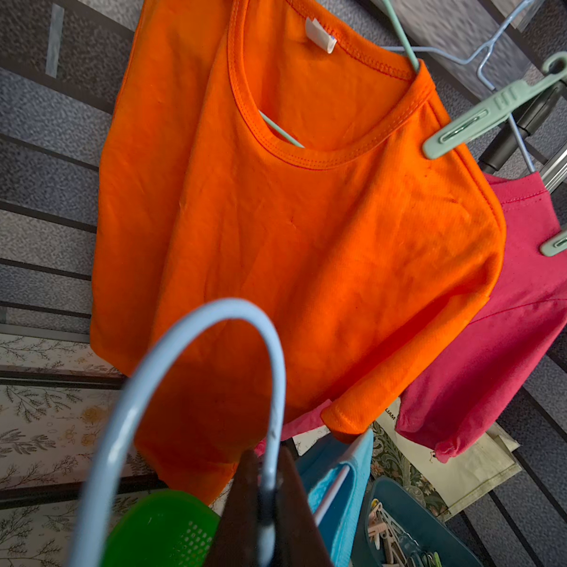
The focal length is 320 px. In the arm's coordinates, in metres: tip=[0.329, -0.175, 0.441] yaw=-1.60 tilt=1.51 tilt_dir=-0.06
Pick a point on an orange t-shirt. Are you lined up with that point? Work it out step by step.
Orange t-shirt: at (355, 235)
Spot straight below the gripper: (261, 462)
Offset right in the picture: about 0.061 m
Offset up in the picture: about 0.159 m
Picture right, in the arm's axes = (cos(yaw), sin(yaw)) = (cos(-1.60), sin(-1.60)) = (-0.029, -1.000)
Picture up, in the arm's axes = (-sin(yaw), cos(yaw)) = (1.000, -0.029)
Move = offset right * picture right + offset up * picture up = 0.061 * (-0.029, -1.000) + 0.159 * (1.000, -0.029) = (0.157, -0.066) m
Target = tip + move = (0.329, -0.175) + (0.157, -0.066) = (0.486, -0.241) m
Distance to move = sqrt(0.157^2 + (-0.066)^2) = 0.170 m
Lined up (within 0.02 m)? 0.170 >= 0.02, so no
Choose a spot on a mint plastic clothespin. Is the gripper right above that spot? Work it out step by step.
Mint plastic clothespin: at (487, 115)
Spot straight below the gripper: (261, 462)
Offset right in the picture: about 0.088 m
Offset up in the picture: about 0.154 m
Picture right, in the arm's axes = (cos(yaw), sin(yaw)) = (cos(-1.60), sin(-1.60)) = (-0.029, -1.000)
Picture up, in the arm's axes = (-sin(yaw), cos(yaw)) = (1.000, -0.029)
Move = offset right * picture right + offset up * picture up = 0.088 * (-0.029, -1.000) + 0.154 * (1.000, -0.029) = (0.151, -0.092) m
Target = tip + move = (0.329, -0.175) + (0.151, -0.092) = (0.480, -0.267) m
Distance to move = sqrt(0.151^2 + (-0.092)^2) = 0.177 m
Lined up (within 0.02 m)? 0.177 >= 0.02, so no
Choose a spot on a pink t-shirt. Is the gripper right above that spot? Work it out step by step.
Pink t-shirt: at (456, 398)
Spot straight below the gripper: (261, 462)
Offset right in the picture: about 0.289 m
Offset up in the picture: about 0.192 m
Picture right, in the arm's axes = (cos(yaw), sin(yaw)) = (cos(-1.60), sin(-1.60)) = (-0.029, -1.000)
Picture up, in the arm's axes = (-sin(yaw), cos(yaw)) = (1.000, -0.029)
Move = offset right * picture right + offset up * picture up = 0.289 * (-0.029, -1.000) + 0.192 * (1.000, -0.029) = (0.184, -0.295) m
Target = tip + move = (0.329, -0.175) + (0.184, -0.295) = (0.513, -0.470) m
Distance to move = sqrt(0.184^2 + (-0.295)^2) = 0.348 m
Lined up (within 0.02 m)? 0.348 >= 0.02, so no
